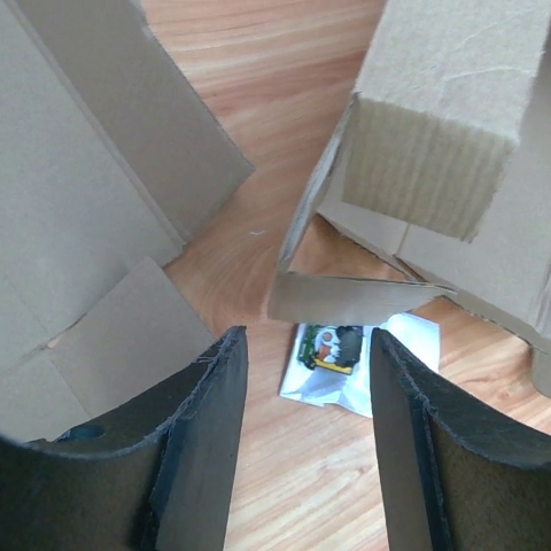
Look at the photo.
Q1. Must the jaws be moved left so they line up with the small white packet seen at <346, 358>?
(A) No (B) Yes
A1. (A) No

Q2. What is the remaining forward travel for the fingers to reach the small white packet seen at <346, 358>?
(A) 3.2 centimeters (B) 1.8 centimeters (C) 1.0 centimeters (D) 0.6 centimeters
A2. (A) 3.2 centimeters

